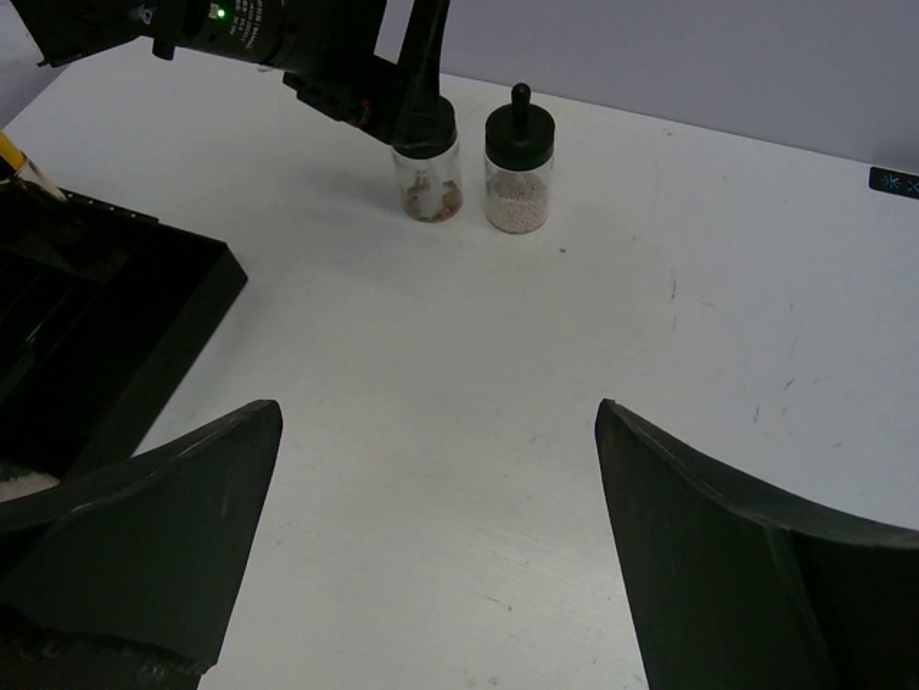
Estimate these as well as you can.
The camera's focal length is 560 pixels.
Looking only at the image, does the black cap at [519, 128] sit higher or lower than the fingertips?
higher
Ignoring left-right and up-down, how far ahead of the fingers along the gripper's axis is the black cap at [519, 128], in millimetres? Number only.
373
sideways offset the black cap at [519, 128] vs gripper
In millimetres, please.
54 to the right
